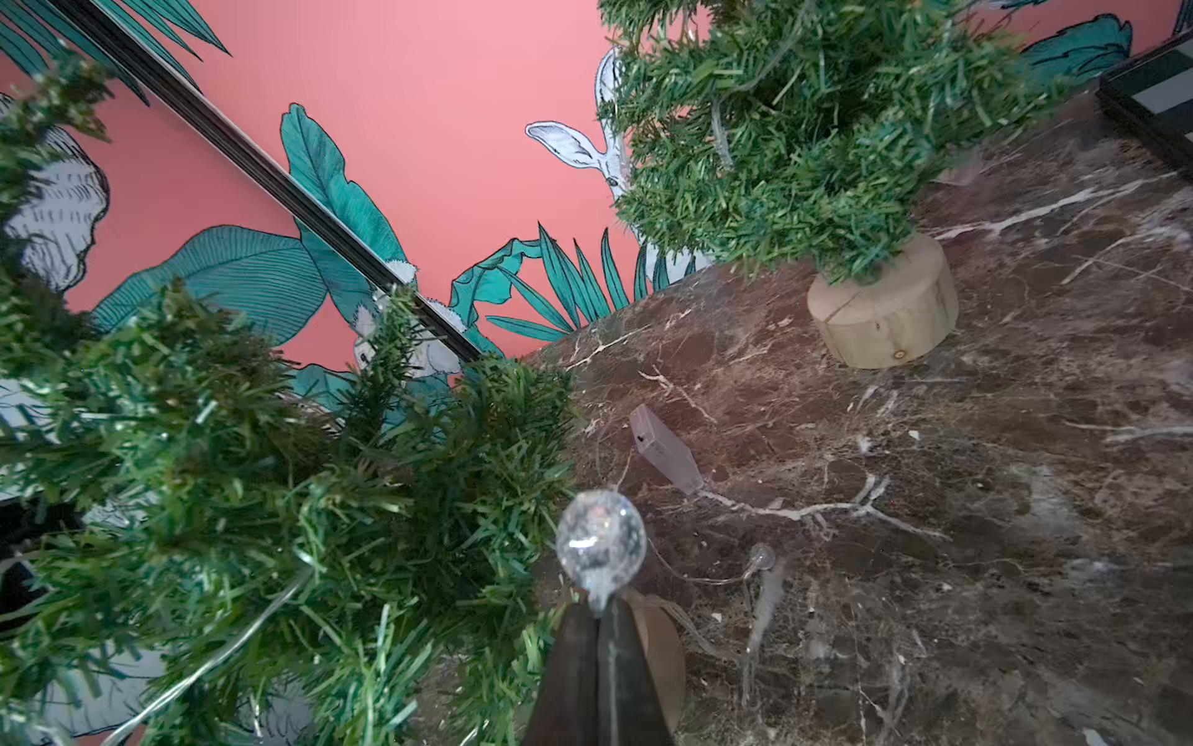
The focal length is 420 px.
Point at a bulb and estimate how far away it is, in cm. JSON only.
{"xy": [603, 514], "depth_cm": 8.9}
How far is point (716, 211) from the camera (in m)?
0.246
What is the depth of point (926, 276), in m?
0.296
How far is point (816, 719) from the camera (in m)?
0.233
